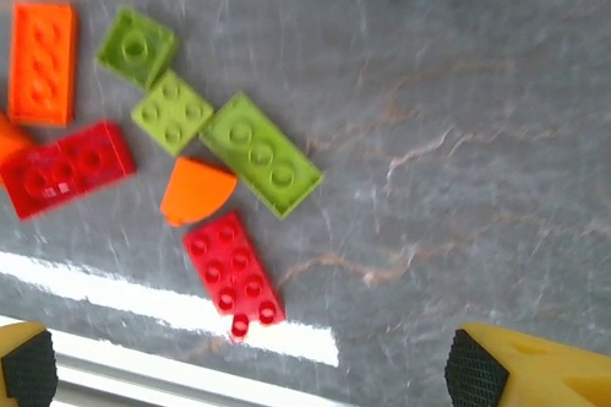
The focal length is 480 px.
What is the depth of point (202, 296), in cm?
27.3
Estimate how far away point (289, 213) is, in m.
0.268
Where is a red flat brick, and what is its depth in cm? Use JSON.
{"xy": [235, 273], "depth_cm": 25.6}
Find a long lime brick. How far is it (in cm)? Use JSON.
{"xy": [260, 153], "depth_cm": 25.7}
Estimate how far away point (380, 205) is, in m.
0.266
